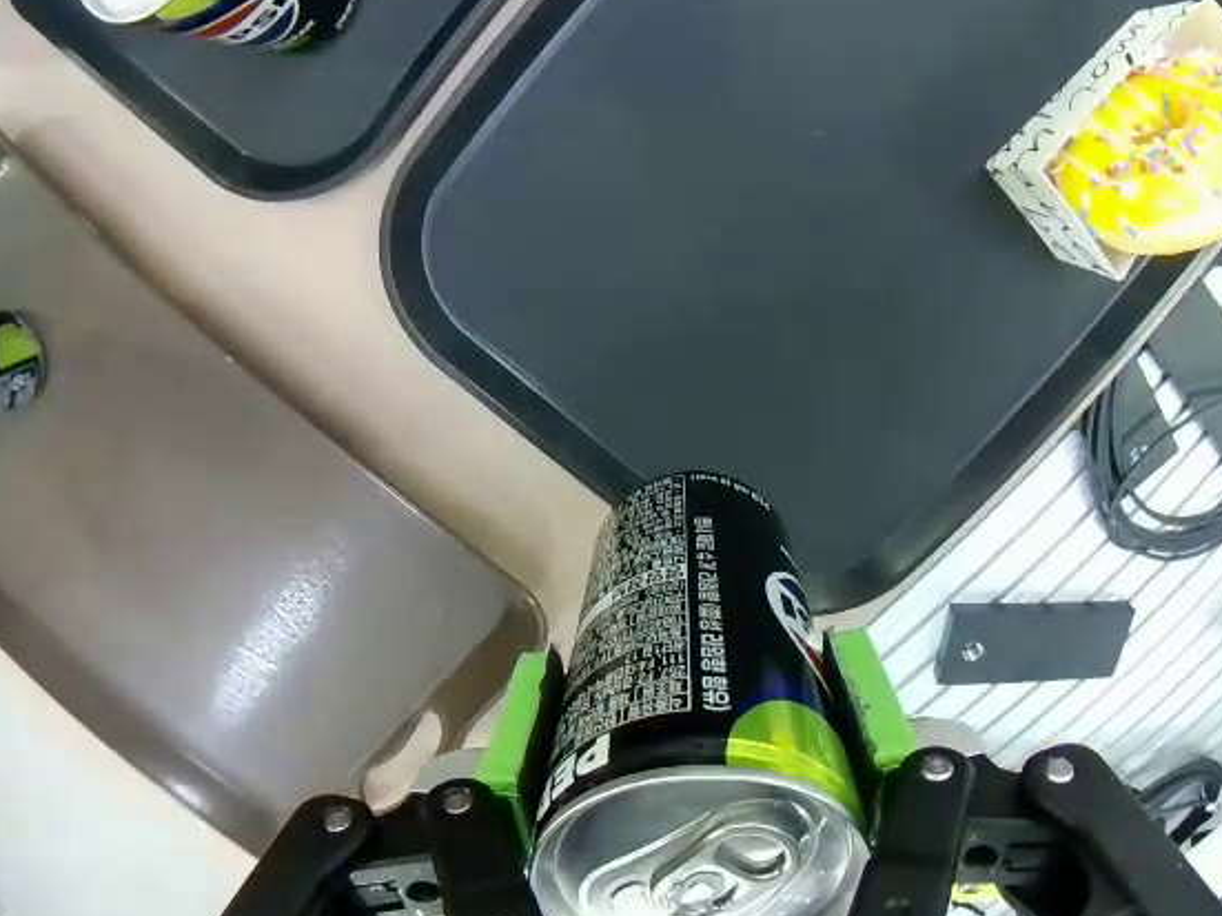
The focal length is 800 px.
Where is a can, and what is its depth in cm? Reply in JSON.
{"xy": [699, 819], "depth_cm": 10.2}
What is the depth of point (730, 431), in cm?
32.9
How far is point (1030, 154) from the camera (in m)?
0.259
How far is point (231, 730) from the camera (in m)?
0.366
